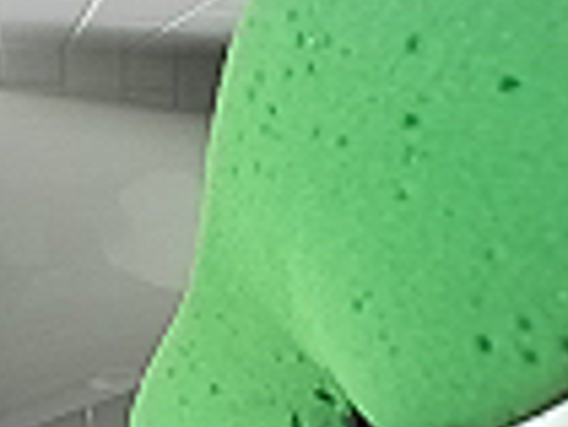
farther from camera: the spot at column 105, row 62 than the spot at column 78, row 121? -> yes
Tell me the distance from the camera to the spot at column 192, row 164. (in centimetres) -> 59.9cm
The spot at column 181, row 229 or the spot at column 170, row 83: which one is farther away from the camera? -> the spot at column 170, row 83
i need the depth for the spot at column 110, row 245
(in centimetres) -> 54.3cm
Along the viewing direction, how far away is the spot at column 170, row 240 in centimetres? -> 58.2cm
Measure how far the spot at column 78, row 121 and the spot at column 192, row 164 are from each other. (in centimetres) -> 13.7cm
